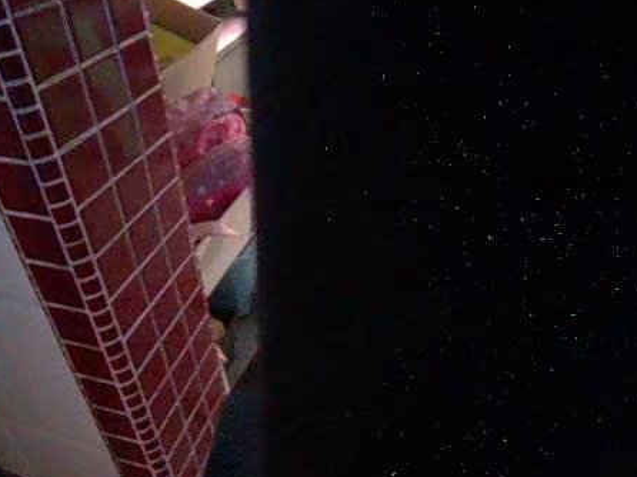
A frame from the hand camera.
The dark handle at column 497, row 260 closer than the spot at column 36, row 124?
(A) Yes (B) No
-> (A) Yes
